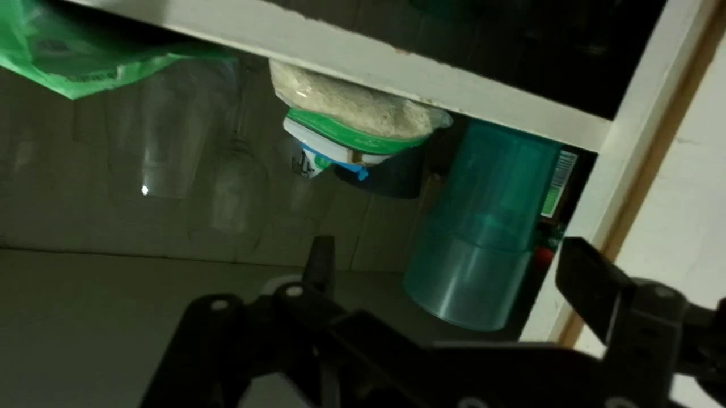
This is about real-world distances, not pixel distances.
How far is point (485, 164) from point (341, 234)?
1.112 feet

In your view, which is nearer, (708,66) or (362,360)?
(362,360)

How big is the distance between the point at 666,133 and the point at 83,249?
21.95 inches

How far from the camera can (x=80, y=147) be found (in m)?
0.435

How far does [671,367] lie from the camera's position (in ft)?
0.267

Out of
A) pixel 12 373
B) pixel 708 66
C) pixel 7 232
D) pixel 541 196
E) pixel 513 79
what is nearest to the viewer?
pixel 708 66

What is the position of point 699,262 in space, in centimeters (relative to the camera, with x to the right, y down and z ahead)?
(18.7, 3.2, 23.5)

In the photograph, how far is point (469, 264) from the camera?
286 mm

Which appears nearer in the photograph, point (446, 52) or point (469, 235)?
point (469, 235)

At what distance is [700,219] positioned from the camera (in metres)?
0.231

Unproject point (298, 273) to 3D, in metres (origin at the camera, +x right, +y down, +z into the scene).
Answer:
(-0.095, 0.095, 0.583)

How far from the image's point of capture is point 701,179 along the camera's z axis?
0.228 meters

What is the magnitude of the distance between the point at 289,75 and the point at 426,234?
153 mm

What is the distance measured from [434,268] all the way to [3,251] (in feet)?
1.498

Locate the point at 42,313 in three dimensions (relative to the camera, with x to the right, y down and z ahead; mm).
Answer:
(-305, 102, 393)

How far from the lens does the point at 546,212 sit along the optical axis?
0.441 m

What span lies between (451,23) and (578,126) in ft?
0.994

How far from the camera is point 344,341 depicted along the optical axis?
87mm

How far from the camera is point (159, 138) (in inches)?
12.00

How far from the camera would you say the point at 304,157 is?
356 millimetres

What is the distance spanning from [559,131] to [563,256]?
131mm

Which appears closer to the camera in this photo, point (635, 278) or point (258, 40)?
point (258, 40)

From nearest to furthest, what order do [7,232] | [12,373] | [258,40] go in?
[258,40], [12,373], [7,232]
